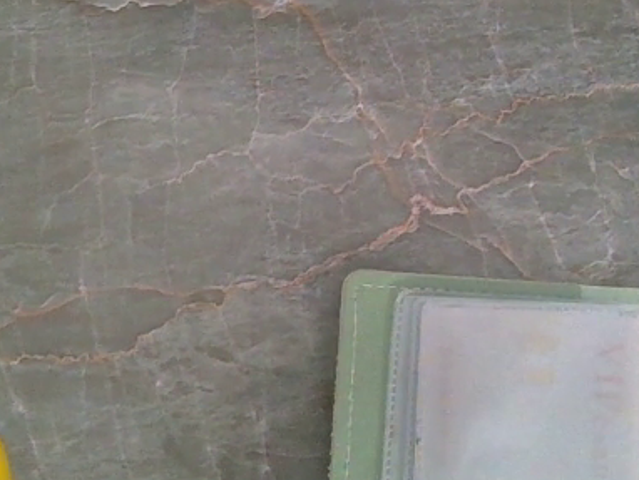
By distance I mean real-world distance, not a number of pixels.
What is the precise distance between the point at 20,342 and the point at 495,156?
13.2 centimetres

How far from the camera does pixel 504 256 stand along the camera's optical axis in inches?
6.54

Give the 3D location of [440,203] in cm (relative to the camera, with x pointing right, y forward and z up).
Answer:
(3.1, 16.8, 1.0)

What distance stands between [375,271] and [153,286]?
0.188 feet

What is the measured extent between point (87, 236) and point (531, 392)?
117 mm

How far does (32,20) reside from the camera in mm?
178

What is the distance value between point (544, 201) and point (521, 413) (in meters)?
0.053

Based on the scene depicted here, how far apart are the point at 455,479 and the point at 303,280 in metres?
0.059

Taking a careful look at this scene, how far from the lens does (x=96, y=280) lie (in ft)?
0.562

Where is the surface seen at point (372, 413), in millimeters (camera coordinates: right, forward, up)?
(13, 160, -42)

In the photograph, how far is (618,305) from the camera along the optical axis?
6.15 inches

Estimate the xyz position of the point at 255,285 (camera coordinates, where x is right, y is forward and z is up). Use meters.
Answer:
(-0.016, 0.169, -0.011)

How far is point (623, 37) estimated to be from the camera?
0.169 m

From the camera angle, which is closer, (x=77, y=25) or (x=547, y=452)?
(x=547, y=452)

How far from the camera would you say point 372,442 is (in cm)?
15.9

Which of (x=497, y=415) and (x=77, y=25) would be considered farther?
(x=77, y=25)

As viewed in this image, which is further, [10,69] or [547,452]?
[10,69]

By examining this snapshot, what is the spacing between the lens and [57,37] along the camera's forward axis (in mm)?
177

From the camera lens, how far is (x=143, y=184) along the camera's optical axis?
17.3 centimetres

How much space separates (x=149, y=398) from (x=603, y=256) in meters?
0.120

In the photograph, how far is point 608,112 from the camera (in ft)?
0.549
